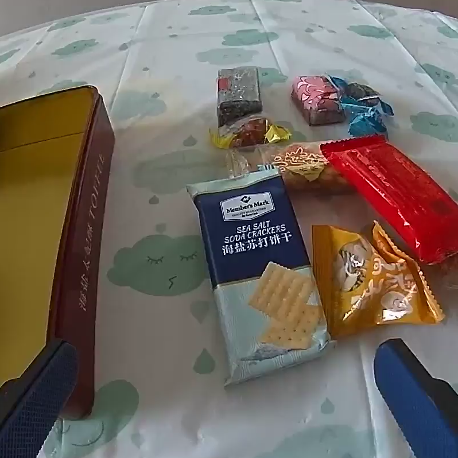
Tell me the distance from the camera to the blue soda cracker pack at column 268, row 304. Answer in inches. 7.1
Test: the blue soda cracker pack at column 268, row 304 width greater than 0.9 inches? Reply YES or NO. YES
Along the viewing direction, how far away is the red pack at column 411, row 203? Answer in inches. 7.4
